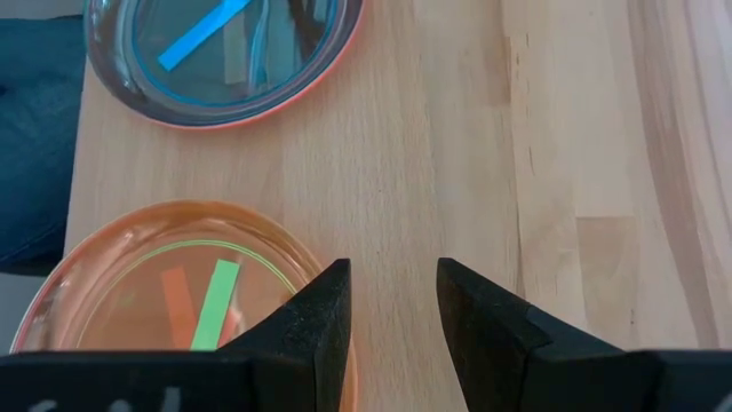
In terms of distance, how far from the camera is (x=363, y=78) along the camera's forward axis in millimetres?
189

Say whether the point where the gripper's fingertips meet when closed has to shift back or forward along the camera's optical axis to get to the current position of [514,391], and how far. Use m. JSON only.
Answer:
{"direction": "back", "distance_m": 0.046}

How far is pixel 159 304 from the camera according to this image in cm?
17.4

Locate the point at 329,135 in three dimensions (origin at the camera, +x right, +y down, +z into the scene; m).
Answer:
(-0.016, -0.036, 0.184)

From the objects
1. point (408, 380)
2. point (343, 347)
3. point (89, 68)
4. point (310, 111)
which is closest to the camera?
point (343, 347)

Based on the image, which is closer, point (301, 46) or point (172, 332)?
point (172, 332)

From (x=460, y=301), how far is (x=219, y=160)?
0.484 ft

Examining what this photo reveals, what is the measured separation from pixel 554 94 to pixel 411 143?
0.748ft

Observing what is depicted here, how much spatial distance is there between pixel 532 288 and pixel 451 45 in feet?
0.772

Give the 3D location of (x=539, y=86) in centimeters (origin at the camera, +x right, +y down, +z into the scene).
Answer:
(16.2, -11.3, 33.8)

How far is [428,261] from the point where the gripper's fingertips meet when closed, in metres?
0.061

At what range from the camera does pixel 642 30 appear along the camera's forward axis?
34.1cm

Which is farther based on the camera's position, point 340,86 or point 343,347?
point 340,86

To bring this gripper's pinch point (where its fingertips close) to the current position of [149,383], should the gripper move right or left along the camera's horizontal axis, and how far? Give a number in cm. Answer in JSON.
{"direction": "left", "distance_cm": 3.1}

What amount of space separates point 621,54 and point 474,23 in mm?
136

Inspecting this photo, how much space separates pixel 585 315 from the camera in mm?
292

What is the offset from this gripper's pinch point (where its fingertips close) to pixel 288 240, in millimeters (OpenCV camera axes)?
(-45, -4, 63)

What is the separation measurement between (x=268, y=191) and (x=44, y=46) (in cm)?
46.9

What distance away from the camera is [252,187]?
0.182m

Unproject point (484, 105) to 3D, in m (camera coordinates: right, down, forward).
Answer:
(0.111, -0.095, 0.339)

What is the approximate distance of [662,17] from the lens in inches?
13.47

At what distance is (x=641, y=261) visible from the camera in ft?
0.973

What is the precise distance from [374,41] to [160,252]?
5.92 inches

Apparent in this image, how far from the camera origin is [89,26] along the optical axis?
20.3 centimetres

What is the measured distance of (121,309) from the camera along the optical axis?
17.5 centimetres

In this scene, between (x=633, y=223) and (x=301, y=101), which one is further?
(x=633, y=223)

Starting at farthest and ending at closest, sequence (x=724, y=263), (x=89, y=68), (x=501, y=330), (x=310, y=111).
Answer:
1. (x=724, y=263)
2. (x=89, y=68)
3. (x=310, y=111)
4. (x=501, y=330)
